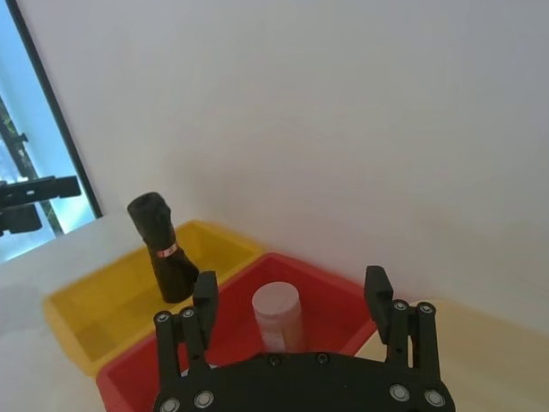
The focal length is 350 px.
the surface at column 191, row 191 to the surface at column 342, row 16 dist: 0.373 m.
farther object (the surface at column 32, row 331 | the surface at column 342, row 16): The surface at column 32, row 331.
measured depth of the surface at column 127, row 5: 0.484 m.
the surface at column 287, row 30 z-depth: 0.330 m.
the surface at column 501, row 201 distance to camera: 0.263 m.
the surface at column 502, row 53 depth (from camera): 0.223 m.
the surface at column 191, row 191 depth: 0.580 m.
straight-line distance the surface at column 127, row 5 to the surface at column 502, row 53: 0.473 m.
